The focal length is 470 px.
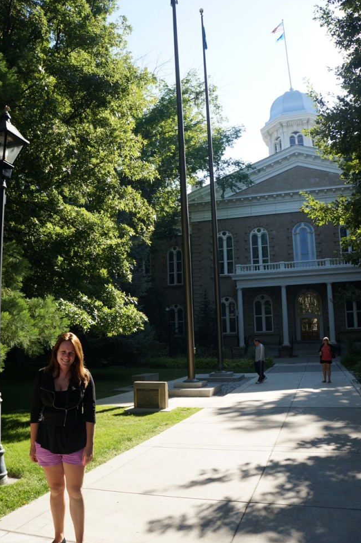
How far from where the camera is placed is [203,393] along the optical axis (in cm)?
1381

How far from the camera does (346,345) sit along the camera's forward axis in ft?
104

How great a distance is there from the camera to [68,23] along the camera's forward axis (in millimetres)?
12824

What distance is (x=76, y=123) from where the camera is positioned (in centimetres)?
1321

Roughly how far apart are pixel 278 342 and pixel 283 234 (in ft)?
27.5

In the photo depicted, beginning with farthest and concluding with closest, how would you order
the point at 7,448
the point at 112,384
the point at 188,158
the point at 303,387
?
the point at 188,158
the point at 112,384
the point at 303,387
the point at 7,448

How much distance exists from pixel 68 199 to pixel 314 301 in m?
26.2

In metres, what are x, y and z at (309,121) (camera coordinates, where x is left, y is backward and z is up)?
(-14.86, -54.71, 17.34)

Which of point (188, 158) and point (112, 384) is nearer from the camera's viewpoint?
point (112, 384)

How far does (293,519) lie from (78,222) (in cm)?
894

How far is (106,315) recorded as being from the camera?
1211cm

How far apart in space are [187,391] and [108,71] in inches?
369

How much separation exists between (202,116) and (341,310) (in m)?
17.0

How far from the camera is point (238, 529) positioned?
4.25 metres

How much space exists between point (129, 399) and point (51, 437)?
10254 mm

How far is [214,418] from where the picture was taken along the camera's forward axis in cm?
994

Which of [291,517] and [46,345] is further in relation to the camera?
[46,345]

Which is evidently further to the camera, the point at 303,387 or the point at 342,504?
the point at 303,387

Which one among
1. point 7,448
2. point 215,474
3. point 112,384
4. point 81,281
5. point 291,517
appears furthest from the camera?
point 112,384

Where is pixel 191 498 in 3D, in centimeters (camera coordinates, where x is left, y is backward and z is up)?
(-12, -509, -247)

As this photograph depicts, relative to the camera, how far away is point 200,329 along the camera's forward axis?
115 feet

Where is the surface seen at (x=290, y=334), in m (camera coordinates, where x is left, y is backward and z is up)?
(-8.25, -35.22, -4.68)

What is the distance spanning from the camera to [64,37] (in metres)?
13.4
